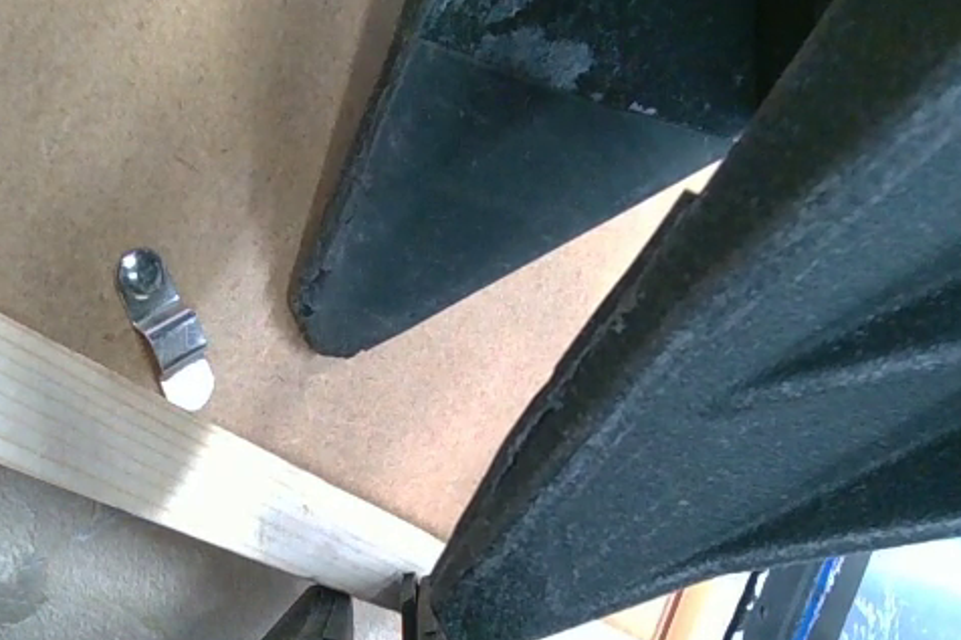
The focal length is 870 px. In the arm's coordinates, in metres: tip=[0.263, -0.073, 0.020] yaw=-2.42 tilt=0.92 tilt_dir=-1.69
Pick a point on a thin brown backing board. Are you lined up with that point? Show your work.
Thin brown backing board: at (25, 116)
Where the gripper would land, going straight down: (381, 599)
Error right in the picture: about -0.050 m
Error up in the picture: about 0.075 m
Picture right, in the arm's axes = (cos(yaw), sin(yaw)) = (cos(-2.42), sin(-2.42)) = (-0.751, -0.661)
Picture up, in the arm's axes = (-sin(yaw), cos(yaw)) = (0.661, -0.751)
Move = error right * picture right + error up * picture up = -0.050 * (-0.751, -0.661) + 0.075 * (0.661, -0.751) = (0.087, -0.023) m
Goal = tip + move = (0.263, -0.073) + (0.087, -0.023) = (0.350, -0.096) m
Distance to move = sqrt(0.087^2 + (-0.023)^2) = 0.090 m
Lined up (within 0.02 m)? 0.090 >= 0.02, so no
